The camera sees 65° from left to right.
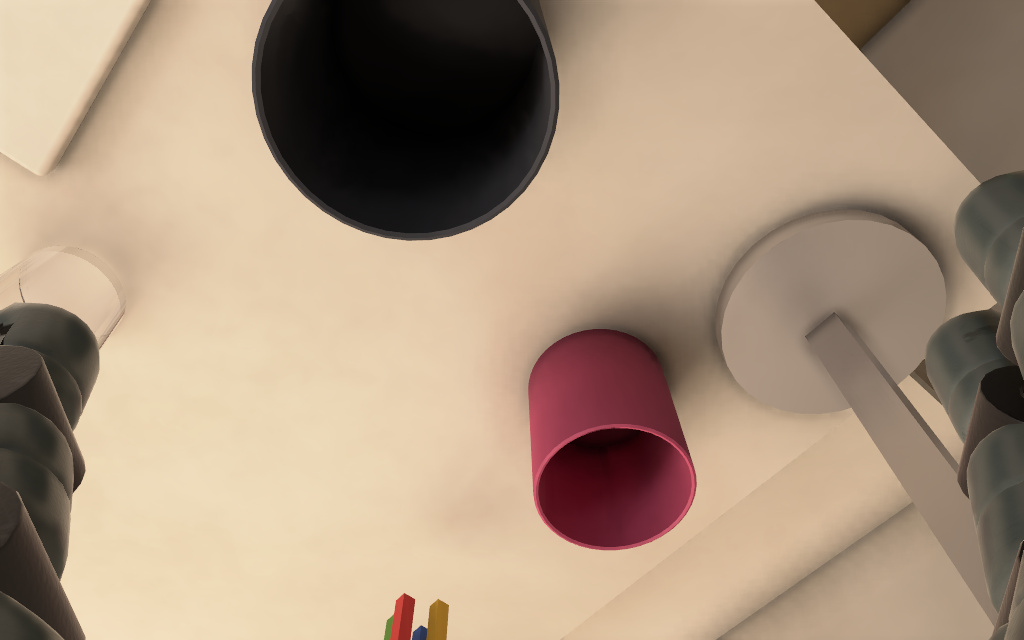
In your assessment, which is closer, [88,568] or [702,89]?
[702,89]

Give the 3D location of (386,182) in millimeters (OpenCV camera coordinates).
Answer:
(-51, -55, 326)

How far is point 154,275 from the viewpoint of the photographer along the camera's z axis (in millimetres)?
438

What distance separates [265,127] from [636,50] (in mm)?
193

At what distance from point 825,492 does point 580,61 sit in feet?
1.247

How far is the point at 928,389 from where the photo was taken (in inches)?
22.48

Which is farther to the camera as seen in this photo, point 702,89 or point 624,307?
point 624,307

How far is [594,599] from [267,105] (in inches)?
16.40

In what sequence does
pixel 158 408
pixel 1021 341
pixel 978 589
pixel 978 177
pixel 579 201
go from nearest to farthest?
pixel 1021 341, pixel 978 589, pixel 579 201, pixel 158 408, pixel 978 177

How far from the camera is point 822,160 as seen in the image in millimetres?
410

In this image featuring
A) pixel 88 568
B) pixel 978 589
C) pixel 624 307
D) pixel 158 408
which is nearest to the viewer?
pixel 978 589

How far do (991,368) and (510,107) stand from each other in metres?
0.294

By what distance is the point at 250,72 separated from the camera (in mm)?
387

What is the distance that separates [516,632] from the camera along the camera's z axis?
57.6 centimetres

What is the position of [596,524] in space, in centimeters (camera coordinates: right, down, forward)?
(4.5, 10.8, 42.9)

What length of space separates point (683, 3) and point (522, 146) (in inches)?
4.99

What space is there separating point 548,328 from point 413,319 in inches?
2.98

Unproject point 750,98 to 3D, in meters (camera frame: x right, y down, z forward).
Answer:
(0.116, -0.108, 0.395)

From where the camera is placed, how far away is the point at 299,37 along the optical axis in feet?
1.014

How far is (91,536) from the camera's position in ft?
1.732

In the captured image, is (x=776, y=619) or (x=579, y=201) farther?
(x=776, y=619)

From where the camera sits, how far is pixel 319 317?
45.1cm

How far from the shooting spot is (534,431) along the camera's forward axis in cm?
42.0
